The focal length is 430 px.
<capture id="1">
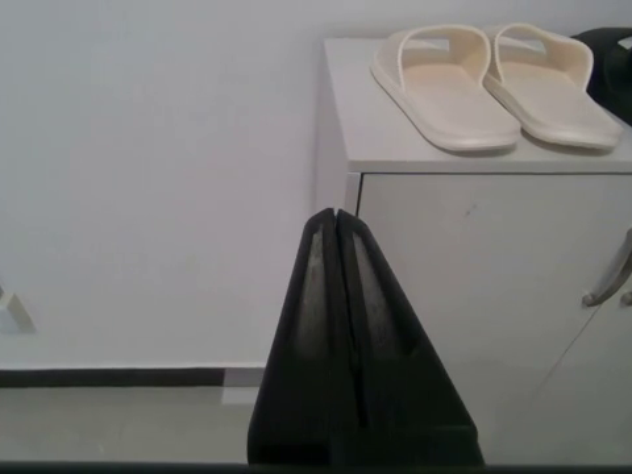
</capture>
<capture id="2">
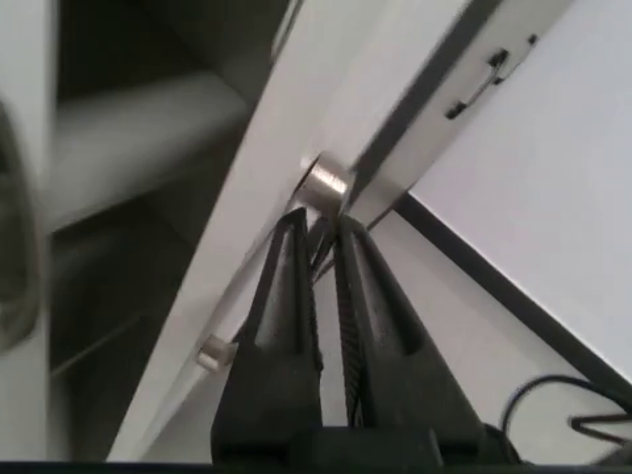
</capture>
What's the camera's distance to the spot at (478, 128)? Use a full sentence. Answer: The camera sees the spot at (478, 128) at a depth of 1.187 m.
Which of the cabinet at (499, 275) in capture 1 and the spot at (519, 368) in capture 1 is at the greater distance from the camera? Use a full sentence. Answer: Depth comparison of the cabinet at (499, 275) in capture 1 and the spot at (519, 368) in capture 1: the farther is the spot at (519, 368) in capture 1.
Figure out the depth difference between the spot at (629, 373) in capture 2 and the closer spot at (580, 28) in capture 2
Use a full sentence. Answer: The front-to-back separation from the spot at (580, 28) in capture 2 back to the spot at (629, 373) in capture 2 is 0.243 m.
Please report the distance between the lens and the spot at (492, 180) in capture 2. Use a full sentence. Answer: Looking through the camera, the spot at (492, 180) in capture 2 is about 1.229 m away.
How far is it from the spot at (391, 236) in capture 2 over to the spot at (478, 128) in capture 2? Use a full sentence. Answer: In the real scene, the spot at (391, 236) in capture 2 and the spot at (478, 128) in capture 2 are separated by 0.383 m, point to point.
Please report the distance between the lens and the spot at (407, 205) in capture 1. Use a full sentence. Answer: The distance between the lens and the spot at (407, 205) in capture 1 is 0.270 m.
